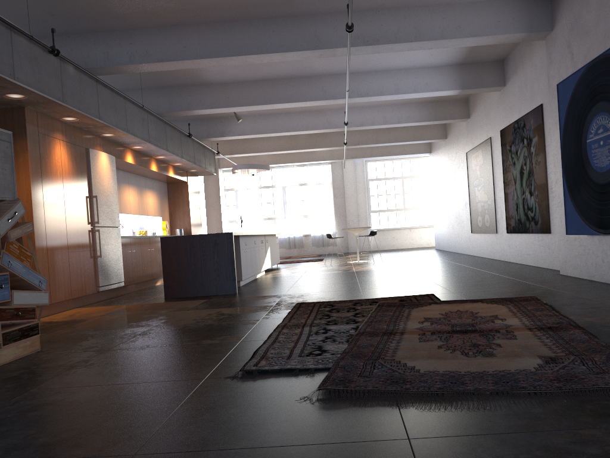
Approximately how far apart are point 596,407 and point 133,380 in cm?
259

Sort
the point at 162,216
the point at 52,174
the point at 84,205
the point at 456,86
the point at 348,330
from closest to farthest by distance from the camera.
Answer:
1. the point at 348,330
2. the point at 52,174
3. the point at 84,205
4. the point at 456,86
5. the point at 162,216

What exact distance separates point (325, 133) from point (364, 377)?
13.9m

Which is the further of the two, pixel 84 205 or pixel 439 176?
pixel 439 176

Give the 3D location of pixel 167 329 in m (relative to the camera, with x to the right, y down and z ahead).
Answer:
(-1.58, 0.88, 5.20)

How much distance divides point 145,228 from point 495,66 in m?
8.59

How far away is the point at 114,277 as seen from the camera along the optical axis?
29.0ft

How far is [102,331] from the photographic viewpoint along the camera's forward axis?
5.38 metres

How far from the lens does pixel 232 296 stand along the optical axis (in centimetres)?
782

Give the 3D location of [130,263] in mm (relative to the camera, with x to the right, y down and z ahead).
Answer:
(-3627, 419, 9728)

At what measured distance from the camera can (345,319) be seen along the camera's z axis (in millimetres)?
4950

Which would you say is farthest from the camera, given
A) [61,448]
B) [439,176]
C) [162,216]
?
[439,176]

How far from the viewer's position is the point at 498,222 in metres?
11.4

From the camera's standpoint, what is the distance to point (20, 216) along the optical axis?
438cm

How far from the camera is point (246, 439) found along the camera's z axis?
2.20 m

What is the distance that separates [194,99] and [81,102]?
137 inches

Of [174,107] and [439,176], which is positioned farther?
[439,176]

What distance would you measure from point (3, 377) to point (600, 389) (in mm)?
3702

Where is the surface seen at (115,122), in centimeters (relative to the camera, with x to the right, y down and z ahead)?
(-333, -185, 828)

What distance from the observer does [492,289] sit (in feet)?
21.5

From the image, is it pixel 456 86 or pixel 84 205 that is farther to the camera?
pixel 456 86

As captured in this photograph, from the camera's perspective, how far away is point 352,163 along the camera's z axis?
21696 millimetres

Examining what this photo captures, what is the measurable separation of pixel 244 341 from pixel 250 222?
17.8m
